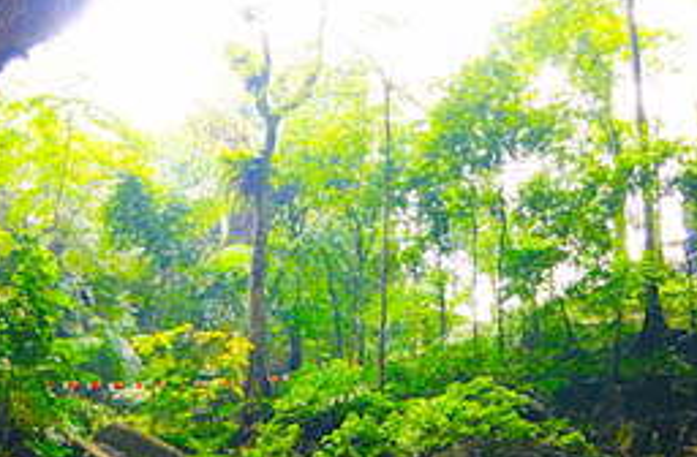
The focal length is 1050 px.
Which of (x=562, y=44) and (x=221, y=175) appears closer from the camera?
(x=562, y=44)

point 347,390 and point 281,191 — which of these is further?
point 281,191

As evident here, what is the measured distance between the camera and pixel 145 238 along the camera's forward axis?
42.2 m

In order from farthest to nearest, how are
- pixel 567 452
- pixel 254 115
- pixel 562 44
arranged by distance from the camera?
pixel 254 115, pixel 562 44, pixel 567 452

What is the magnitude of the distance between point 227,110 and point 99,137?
41.1 ft

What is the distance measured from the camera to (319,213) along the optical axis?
3967 centimetres

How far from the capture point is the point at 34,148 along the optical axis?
40991 mm

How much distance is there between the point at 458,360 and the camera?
1218 inches

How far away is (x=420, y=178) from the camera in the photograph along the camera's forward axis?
113 feet

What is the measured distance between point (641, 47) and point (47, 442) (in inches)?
875

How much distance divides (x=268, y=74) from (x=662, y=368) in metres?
15.7

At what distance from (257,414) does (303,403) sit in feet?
9.07

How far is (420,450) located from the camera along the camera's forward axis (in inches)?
990

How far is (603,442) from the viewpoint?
26.2 meters

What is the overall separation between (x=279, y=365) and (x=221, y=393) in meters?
5.99

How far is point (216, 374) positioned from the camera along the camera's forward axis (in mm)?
35402

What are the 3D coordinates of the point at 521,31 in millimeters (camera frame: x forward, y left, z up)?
(37268, -6112, 6911)

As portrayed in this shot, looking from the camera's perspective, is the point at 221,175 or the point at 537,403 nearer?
the point at 537,403

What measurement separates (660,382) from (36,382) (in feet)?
51.5

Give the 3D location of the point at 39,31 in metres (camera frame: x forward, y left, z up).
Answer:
(20.07, 5.36, 3.43)

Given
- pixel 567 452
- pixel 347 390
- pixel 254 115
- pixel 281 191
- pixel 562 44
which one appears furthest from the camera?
pixel 254 115

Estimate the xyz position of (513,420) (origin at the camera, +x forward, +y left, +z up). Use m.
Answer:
(24.48, -3.89, -4.55)

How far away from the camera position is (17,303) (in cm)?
2496
